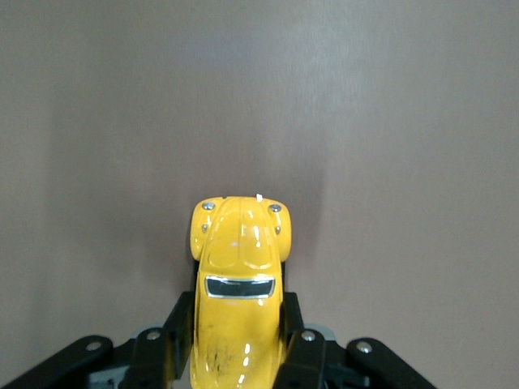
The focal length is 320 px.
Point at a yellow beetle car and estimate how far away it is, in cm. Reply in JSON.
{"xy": [240, 234], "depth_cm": 13.4}
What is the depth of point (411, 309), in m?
0.171
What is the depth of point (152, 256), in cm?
15.8
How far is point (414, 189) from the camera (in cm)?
16.7
